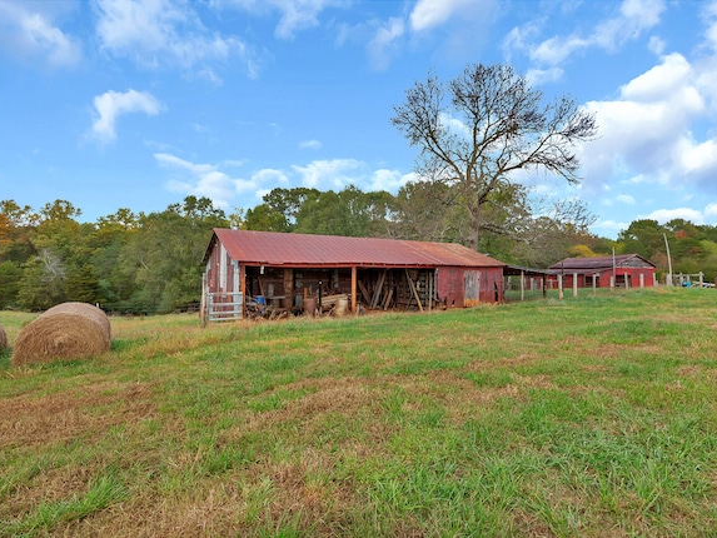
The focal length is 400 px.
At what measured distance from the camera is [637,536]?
2.27 metres

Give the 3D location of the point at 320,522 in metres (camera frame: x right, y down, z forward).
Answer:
(-0.23, 1.55, 2.43)

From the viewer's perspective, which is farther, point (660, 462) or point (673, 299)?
point (673, 299)

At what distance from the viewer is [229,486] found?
9.43 feet

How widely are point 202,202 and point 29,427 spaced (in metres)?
40.0

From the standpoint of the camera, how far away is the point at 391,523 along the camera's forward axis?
242 centimetres

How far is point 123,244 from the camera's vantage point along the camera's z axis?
4766 centimetres

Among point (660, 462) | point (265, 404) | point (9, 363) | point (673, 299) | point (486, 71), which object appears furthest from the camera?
point (486, 71)

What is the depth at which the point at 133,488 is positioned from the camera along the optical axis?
285 cm

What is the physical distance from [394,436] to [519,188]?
30494 millimetres

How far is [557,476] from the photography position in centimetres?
288

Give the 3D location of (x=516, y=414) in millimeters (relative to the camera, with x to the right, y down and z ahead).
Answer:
(1598, 1475, 3996)

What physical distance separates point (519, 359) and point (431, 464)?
4.13 m

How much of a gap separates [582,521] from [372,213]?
4310 centimetres

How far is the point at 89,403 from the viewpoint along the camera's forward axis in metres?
4.90

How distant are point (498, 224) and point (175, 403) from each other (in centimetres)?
2898

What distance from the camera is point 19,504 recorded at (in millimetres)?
2709

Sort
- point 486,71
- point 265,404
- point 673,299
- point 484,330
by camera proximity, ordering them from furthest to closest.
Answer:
point 486,71 > point 673,299 > point 484,330 > point 265,404

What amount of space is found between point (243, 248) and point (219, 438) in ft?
43.7

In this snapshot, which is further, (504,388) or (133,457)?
(504,388)

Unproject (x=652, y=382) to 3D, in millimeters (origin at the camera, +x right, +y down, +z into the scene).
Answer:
(3751, 1443, 5000)

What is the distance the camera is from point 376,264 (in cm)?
1777

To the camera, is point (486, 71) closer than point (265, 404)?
No
